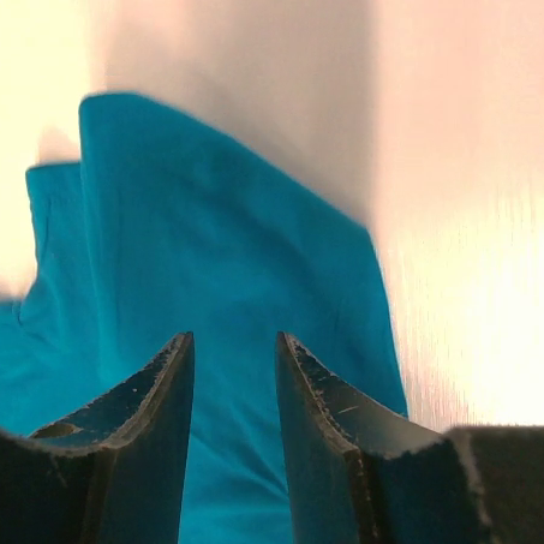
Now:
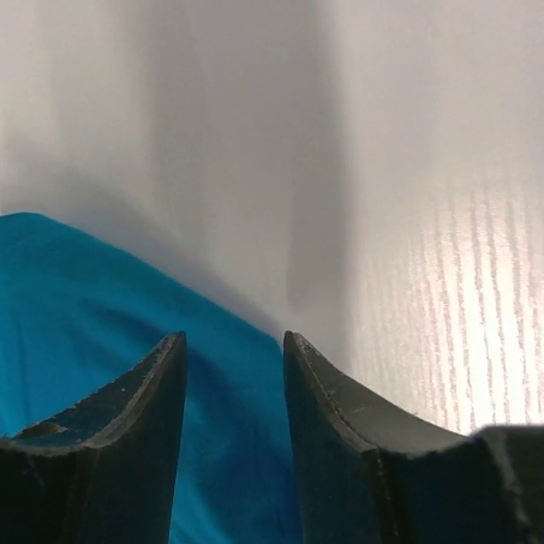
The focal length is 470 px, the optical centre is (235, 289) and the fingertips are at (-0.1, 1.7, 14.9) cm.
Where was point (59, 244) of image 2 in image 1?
[162, 126]
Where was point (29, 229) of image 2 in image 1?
[134, 111]
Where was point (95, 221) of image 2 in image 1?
[198, 106]
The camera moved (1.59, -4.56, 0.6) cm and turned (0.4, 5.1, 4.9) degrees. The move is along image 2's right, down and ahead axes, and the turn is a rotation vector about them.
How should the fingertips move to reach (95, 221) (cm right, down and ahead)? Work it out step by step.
Match in image 1: (198, 106)
Lens distortion: small
Corrected for the turn = (198, 106) rotated by (-0.4, -5.1, -4.9) degrees = (140, 113)
Parallax in y = 113 - 221 = -108 px
Pixels from centre = 113 - 289 = -176 px
Depth = (focal length · move down - pixels from centre · move ahead) / parallax = (470 · (-4.56) - (-176) · 0.6) / (-108) = (-2143.2 - (-105.6)) / (-108) = -2037.6 / (-108) = 18.9 cm
Right of the camera = (x - centre x) · depth / focal length = (95 - 235) · 18.9 / 470 = -5.6 cm
Down from the camera = (y - centre y) · depth / focal length = (221 - 289) · 18.9 / 470 = -2.7 cm
Offset = (right, down, depth) - fingertips = (-5.6, -2.7, 18.9) - (-0.1, 1.7, 14.9) = (-5.5, -4.4, 4.0) cm
Is that point where the fingertips would close? no
